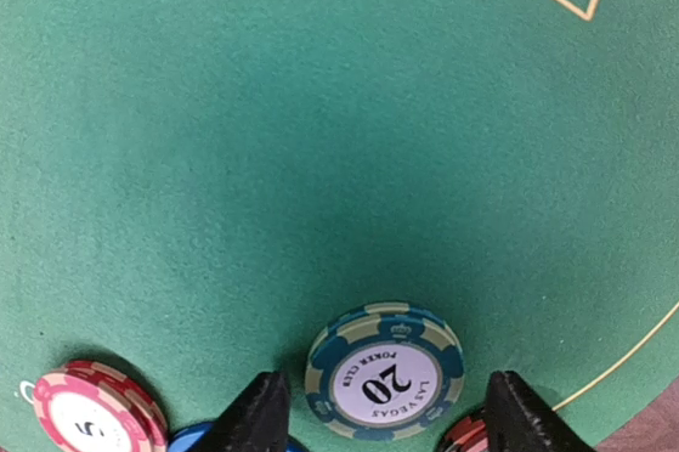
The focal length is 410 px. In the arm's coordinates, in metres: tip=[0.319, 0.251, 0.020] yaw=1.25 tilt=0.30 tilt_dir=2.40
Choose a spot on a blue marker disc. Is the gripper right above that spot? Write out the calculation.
Blue marker disc: at (386, 367)
Going straight down, the gripper lands at: (387, 395)
Offset right in the picture ≈ 0.000 m
Offset up in the picture ≈ 0.009 m
Picture right, in the arm's axes = (cos(yaw), sin(yaw)) = (cos(1.25), sin(1.25)) = (0.315, 0.949)
Picture up, in the arm's axes = (-sin(yaw), cos(yaw)) = (-0.949, 0.315)
Move = offset right × picture right + offset up × picture up = 0.000 × (0.315, 0.949) + 0.009 × (-0.949, 0.315) = (-0.009, 0.003) m
Goal = tip + move = (0.319, 0.251) + (-0.009, 0.003) = (0.310, 0.254) m
Distance to move = √((-0.009)² + 0.003²) = 0.009 m
Lined up (within 0.02 m)? 0.009 < 0.02, so yes
